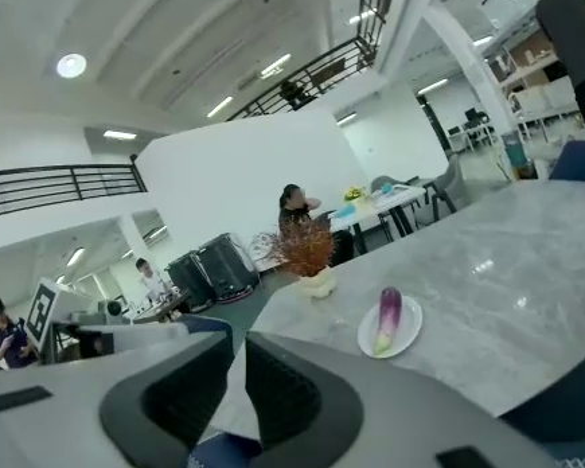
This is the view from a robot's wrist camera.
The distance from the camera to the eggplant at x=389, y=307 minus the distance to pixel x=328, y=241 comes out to -0.2 m.
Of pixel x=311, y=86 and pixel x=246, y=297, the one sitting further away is pixel x=311, y=86.
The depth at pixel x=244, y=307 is 3.3 m.
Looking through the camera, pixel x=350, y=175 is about 3.2 m away.
